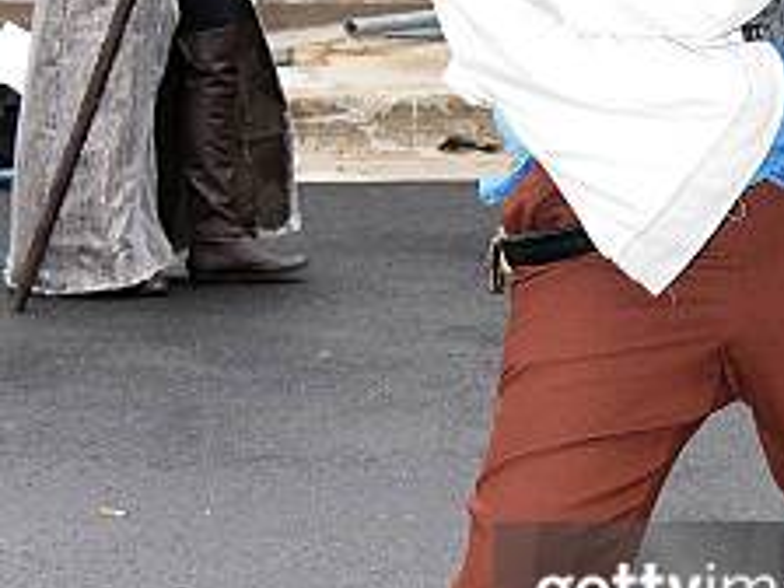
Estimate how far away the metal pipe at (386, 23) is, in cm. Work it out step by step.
Edges: (343, 25), (439, 25)
Physical size ≈ 31.8 cm
Size in pixels = 439 - 343 = 96 px
Focal length ≈ 3990 px
Depth = focal length · physical size / size in pixels = 3990 · 31.8 / 96 = 1321.7 cm
